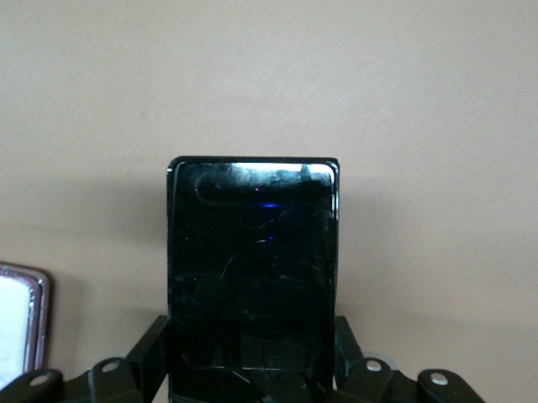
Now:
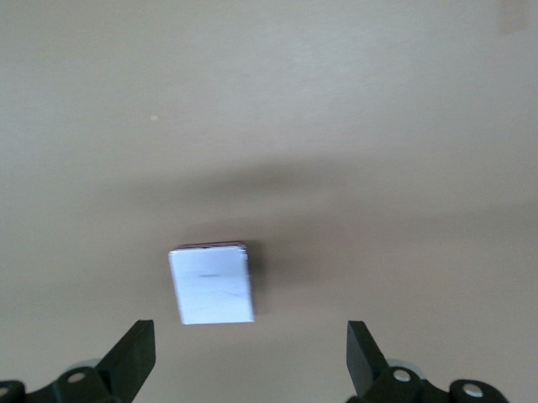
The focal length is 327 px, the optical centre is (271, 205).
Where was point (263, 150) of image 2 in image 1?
[135, 122]
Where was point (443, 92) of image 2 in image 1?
[470, 115]
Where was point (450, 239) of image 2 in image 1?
[420, 368]
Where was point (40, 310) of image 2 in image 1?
out of view
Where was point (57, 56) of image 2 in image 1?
out of view
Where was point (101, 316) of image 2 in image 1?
out of view
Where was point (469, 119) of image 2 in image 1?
[501, 174]
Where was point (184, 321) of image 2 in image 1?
out of view
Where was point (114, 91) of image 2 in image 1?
out of view
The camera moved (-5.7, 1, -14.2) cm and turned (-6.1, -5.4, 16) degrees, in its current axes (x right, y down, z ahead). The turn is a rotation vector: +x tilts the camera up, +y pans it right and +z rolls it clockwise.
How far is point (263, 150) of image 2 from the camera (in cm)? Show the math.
Same point in image 1: (135, 122)
Lens distortion: small
With the camera's turn undone = (135, 122) rotated by (6.1, 5.4, -16) degrees = (145, 125)
Parallax in x = 145 - 263 = -118 px
Pixels from centre = 145 - 271 = -126 px
Depth = (focal length * move right - pixels from centre * move ahead) / parallax = (327 * (-5.7) - (-126) * (-14.2)) / (-118) = (-1863.9 - 1789.2) / (-118) = -3653.1 / (-118) = 31.0 cm
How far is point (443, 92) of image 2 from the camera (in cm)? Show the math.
Same point in image 1: (470, 115)
Lens distortion: small
With the camera's turn undone = (470, 115) rotated by (6.1, 5.4, -16) degrees = (483, 7)
Parallax in y = 7 - 92 = -85 px
Pixels from centre = 7 - 205 = -198 px
Depth = (focal length * move down - pixels from centre * move ahead) / parallax = (327 * 1 - (-198) * (-14.2)) / (-85) = (327 - 2811.6) / (-85) = -2484.6 / (-85) = 29.2 cm
